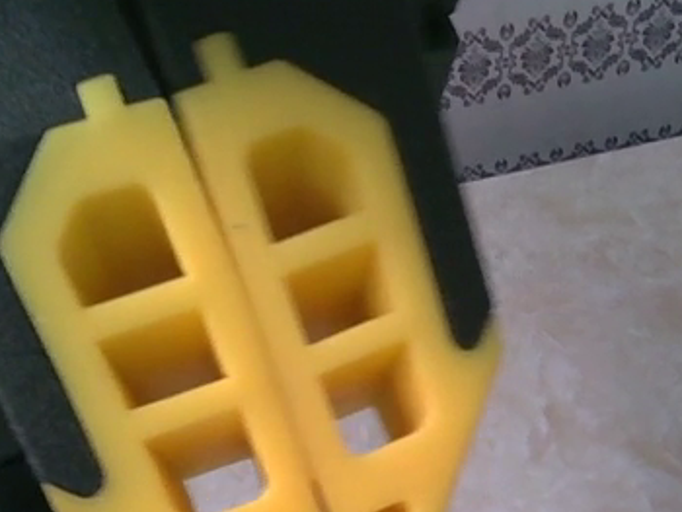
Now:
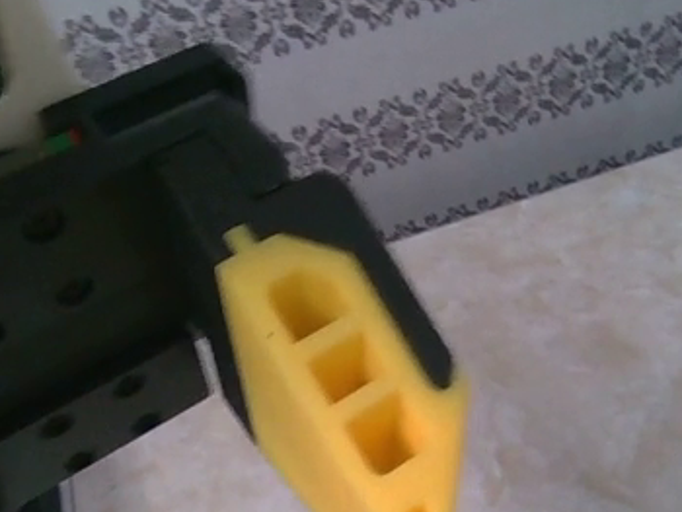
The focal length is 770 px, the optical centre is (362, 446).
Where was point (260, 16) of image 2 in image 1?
out of view
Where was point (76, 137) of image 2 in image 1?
moved
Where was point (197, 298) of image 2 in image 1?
moved
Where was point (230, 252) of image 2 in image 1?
moved
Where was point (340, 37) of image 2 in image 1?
out of view
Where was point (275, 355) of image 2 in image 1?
moved
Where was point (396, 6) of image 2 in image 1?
out of view
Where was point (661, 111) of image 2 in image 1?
out of view
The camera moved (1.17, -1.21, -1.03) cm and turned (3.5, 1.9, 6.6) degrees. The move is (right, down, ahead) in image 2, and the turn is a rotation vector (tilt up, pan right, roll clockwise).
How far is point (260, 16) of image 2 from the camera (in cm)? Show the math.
Match in image 1: out of view, so can't triangulate
Depth ≈ 62.1 cm
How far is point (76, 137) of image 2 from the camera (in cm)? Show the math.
Match in image 1: it moved, so can't triangulate
Depth ≈ 12.6 cm
